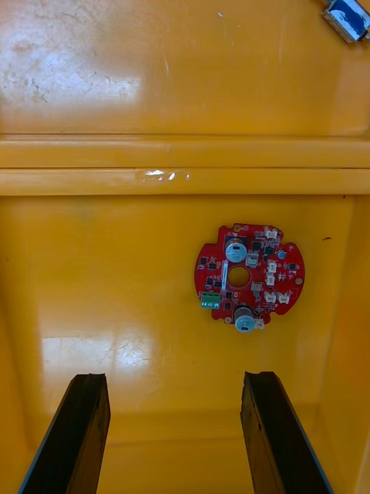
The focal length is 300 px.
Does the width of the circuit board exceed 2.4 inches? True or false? true
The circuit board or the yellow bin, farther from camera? the circuit board
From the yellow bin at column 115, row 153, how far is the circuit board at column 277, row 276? 6.5 inches
